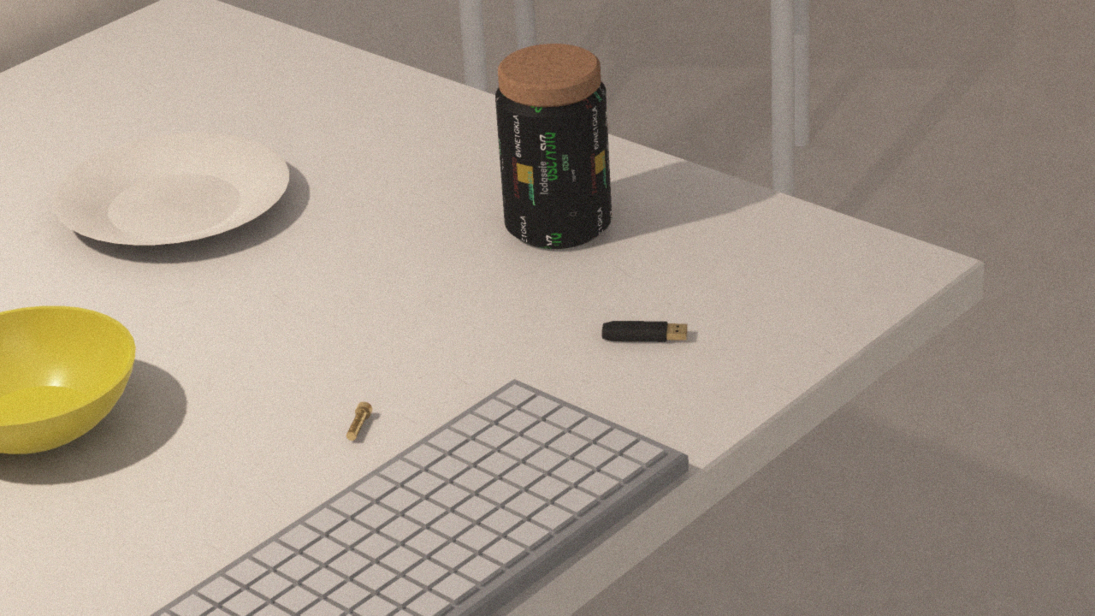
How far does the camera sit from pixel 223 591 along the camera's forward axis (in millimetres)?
1267

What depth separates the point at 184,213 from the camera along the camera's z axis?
164.7 cm

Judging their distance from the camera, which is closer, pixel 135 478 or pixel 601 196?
pixel 135 478

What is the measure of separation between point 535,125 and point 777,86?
1491 millimetres

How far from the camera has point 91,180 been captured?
5.500ft

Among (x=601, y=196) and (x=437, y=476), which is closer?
(x=437, y=476)

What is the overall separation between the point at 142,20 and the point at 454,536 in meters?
0.771

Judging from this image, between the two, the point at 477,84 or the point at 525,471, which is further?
the point at 477,84

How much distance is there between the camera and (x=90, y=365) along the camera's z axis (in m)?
1.466

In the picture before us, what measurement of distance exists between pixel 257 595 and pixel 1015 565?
1.494 m

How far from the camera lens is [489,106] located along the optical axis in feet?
5.803

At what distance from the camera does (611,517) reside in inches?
51.90

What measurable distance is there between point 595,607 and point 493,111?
3.108ft

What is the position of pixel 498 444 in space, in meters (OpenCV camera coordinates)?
(-0.027, 0.076, 1.368)

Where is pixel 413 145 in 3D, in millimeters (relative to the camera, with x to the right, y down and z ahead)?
(-94, -113, 1722)

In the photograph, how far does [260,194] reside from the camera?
1648 millimetres

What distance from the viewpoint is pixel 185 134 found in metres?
1.716
